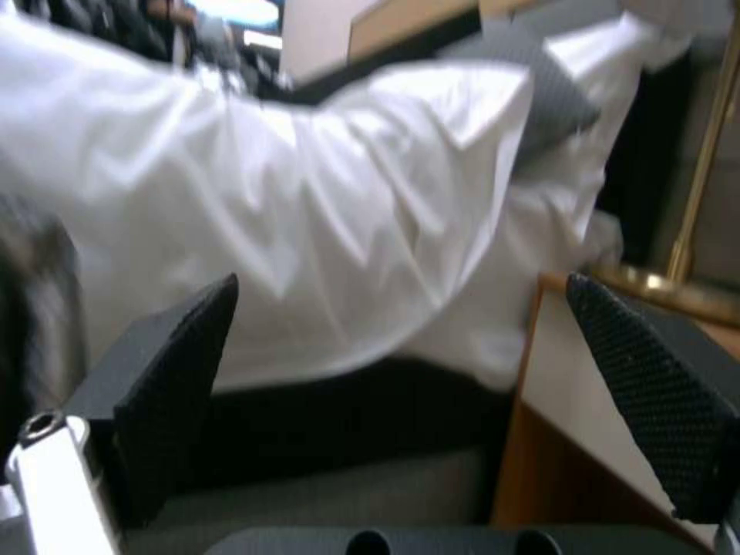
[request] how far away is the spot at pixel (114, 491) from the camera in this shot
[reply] Somewhere near 2.8 inches.
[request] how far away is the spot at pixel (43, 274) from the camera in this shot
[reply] Somewhere near 8.1 inches.
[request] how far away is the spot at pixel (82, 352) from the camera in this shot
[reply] Somewhere near 8.9 inches.
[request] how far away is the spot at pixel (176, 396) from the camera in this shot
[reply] Somewhere near 3.4 inches.
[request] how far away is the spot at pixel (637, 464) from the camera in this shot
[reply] Somewhere near 20.0 inches.
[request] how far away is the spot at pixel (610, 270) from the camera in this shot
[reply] Somewhere near 24.2 inches.
